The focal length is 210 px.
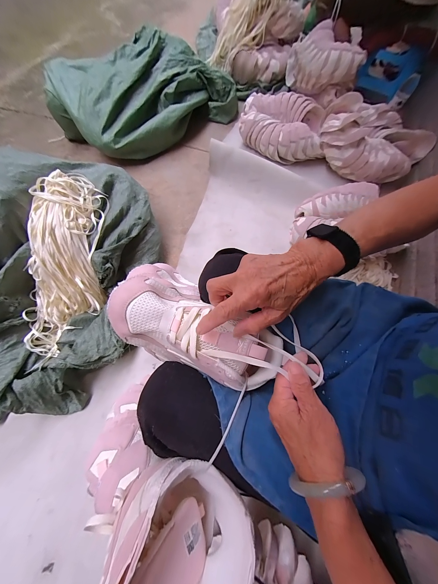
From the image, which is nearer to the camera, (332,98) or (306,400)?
(306,400)

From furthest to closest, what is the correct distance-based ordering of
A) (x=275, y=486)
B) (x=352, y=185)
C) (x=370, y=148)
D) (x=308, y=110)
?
(x=308, y=110) → (x=370, y=148) → (x=352, y=185) → (x=275, y=486)

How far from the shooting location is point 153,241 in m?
0.75

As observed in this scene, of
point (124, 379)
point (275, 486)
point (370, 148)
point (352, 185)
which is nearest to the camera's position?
point (275, 486)

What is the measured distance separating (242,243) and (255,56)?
3.589ft

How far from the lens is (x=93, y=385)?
0.66m

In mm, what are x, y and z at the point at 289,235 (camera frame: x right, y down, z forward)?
(289, -232, 879)

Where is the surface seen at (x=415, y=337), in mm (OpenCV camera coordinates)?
(223, 52, 245)

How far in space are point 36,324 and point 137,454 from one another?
54.7 cm

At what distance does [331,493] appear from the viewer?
0.580 ft

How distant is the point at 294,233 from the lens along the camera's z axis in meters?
0.79

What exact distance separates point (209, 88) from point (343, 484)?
1.56 metres

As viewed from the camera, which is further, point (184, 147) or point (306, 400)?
point (184, 147)

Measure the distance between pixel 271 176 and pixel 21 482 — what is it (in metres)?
1.33

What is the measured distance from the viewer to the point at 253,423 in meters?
0.27

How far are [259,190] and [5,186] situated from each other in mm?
850

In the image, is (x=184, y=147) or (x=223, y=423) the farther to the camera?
(x=184, y=147)

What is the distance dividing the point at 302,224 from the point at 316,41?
970 millimetres

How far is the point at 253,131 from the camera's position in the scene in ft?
3.30

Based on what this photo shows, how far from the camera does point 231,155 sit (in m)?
0.93

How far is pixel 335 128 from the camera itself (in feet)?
3.01

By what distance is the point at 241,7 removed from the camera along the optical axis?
3.552ft

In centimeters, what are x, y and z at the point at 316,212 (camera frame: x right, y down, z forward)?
(36.1, -29.6, 79.4)
